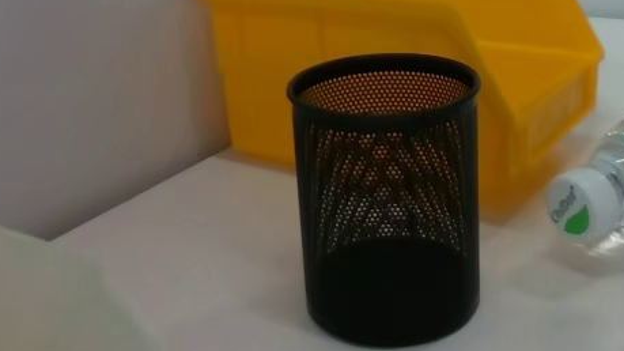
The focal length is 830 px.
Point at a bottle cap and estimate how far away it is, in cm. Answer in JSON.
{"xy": [585, 204], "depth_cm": 38.0}
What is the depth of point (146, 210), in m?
0.479
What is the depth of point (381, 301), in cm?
34.2
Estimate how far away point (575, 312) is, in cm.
36.1
